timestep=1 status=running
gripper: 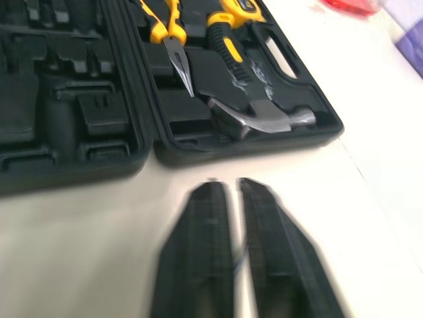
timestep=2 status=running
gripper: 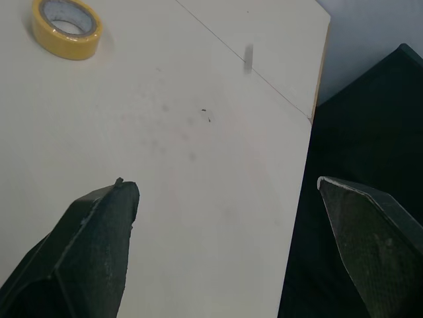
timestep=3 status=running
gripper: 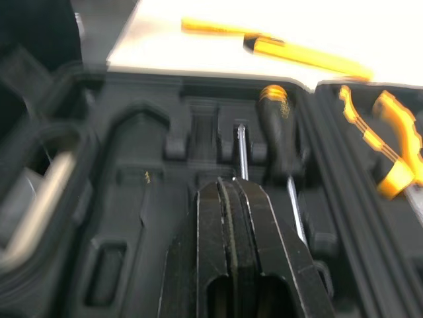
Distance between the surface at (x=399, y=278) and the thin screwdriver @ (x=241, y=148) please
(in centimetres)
10.2
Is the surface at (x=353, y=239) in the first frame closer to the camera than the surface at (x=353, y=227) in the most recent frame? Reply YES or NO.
NO
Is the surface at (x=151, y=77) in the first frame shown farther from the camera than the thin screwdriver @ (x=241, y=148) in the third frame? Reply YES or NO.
YES
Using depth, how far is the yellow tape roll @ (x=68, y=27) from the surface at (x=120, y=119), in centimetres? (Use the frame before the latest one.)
8.2
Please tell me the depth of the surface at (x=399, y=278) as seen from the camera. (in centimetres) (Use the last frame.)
11.0
